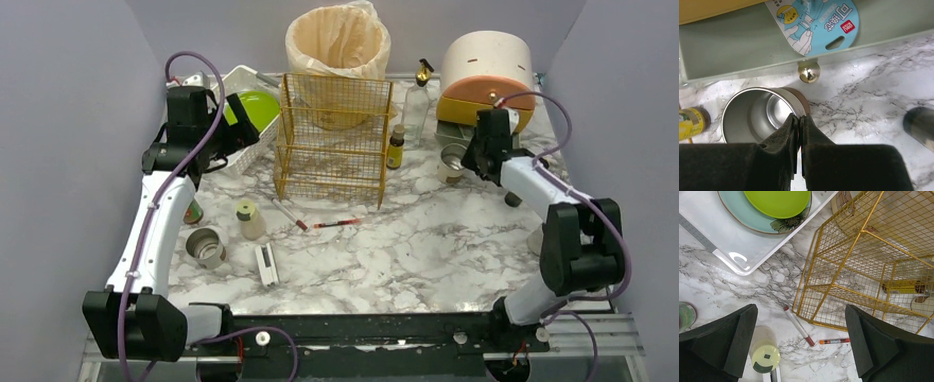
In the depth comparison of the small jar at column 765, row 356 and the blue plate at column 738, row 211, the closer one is the small jar.
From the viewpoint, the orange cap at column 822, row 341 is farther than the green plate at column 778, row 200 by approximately six centimetres.
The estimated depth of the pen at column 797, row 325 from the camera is thirty-eight centimetres.
